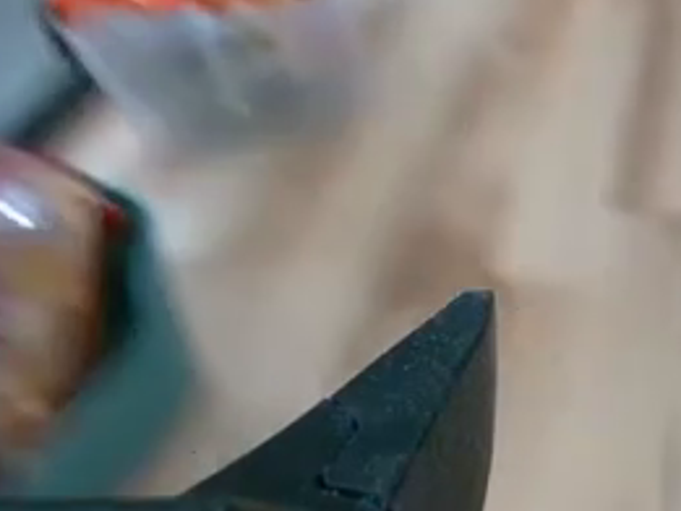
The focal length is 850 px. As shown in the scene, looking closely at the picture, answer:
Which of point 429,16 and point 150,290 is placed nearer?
point 150,290

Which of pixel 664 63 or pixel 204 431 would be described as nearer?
pixel 204 431

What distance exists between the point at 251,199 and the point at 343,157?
5.0cm

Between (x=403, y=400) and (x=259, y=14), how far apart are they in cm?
37.1

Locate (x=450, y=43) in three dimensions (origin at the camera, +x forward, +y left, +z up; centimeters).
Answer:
(49.7, -6.5, 12.7)

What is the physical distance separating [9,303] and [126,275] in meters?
0.04

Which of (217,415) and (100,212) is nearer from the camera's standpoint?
(100,212)

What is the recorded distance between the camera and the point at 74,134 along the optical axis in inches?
20.66

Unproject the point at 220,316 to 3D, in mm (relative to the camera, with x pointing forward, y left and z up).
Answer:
(387, 48, -25)

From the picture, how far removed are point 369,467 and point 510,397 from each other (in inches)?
10.20

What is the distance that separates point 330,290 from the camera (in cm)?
38.0

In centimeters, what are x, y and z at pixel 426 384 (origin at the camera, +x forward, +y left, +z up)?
(7.9, -0.8, -1.2)

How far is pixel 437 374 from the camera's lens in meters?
0.08

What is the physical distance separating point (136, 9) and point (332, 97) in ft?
0.35

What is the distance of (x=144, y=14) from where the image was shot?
41.3 cm

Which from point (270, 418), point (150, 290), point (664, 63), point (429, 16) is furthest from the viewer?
point (429, 16)

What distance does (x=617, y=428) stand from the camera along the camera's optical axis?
0.29 meters

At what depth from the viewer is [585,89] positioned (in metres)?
0.43

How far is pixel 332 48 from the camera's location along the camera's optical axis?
17.69 inches

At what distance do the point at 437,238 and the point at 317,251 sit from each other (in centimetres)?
5.6

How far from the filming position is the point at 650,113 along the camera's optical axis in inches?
15.83

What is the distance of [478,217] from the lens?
1.264 feet

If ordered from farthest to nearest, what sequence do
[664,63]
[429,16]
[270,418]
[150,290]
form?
1. [429,16]
2. [664,63]
3. [270,418]
4. [150,290]
